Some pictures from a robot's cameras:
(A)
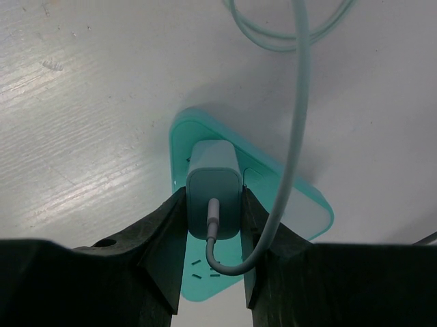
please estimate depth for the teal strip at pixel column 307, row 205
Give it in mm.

~204 millimeters

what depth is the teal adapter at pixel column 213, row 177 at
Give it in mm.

~128 millimeters

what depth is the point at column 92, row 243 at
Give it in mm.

~209 millimeters

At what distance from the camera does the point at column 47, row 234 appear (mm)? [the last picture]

~198 millimeters

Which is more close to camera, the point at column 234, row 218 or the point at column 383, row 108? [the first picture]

the point at column 234, row 218

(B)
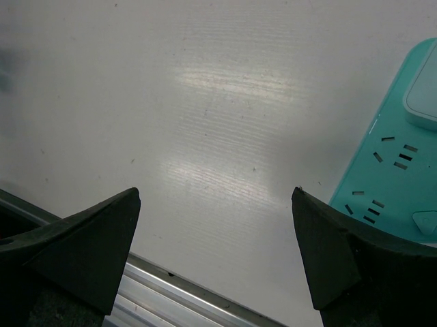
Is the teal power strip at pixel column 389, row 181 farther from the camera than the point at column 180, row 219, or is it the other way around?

the point at column 180, row 219

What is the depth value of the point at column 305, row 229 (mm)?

~124 millimeters

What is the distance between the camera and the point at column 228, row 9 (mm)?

~249 millimeters

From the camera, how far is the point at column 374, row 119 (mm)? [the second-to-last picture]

~234 millimeters

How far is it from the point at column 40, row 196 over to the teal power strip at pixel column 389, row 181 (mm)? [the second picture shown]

~433 millimeters

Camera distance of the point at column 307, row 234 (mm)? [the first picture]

~206 millimeters

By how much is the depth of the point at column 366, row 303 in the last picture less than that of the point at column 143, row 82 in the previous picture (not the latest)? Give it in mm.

107 millimeters

